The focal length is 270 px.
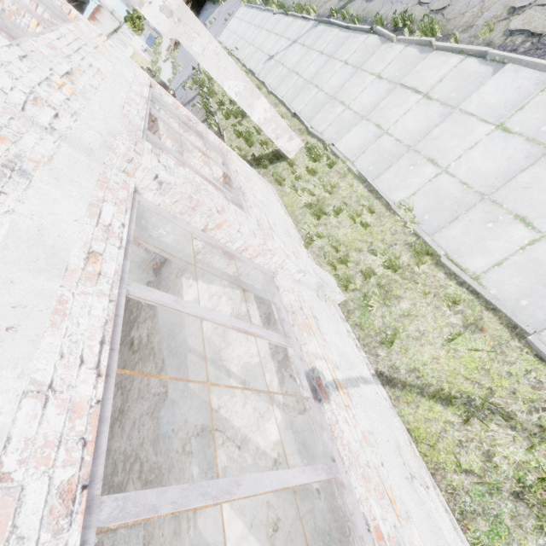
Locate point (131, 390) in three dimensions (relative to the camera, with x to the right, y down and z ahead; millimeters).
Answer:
(-3711, 3083, 7176)

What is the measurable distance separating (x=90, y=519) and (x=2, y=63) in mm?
2999

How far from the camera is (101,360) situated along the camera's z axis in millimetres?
1403

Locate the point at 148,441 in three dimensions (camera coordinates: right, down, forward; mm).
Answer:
(-2646, 3592, 5820)

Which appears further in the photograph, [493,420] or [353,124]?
[353,124]

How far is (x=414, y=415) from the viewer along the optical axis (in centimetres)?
390

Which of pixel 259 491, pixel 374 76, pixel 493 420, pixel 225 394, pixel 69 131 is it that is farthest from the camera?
pixel 374 76

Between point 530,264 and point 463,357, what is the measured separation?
60.1 inches

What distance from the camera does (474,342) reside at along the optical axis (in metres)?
3.76

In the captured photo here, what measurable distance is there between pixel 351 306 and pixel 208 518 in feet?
13.4

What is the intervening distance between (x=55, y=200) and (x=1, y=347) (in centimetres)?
113

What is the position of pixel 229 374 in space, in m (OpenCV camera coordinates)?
(-0.79, 1.84, 4.98)

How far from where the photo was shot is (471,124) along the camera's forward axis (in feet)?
16.5

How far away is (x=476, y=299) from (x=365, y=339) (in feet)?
5.76

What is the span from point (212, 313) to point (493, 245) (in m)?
4.21

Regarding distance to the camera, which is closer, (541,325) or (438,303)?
(541,325)

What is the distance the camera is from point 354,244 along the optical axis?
18.8ft

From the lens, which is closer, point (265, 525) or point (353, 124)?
point (265, 525)

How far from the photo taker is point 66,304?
1.45m

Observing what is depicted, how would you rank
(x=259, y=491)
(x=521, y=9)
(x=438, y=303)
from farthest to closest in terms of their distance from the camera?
(x=521, y=9) → (x=438, y=303) → (x=259, y=491)

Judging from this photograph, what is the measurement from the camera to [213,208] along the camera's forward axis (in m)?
3.28

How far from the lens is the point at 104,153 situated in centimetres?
252

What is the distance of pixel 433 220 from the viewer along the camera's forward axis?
15.8 feet
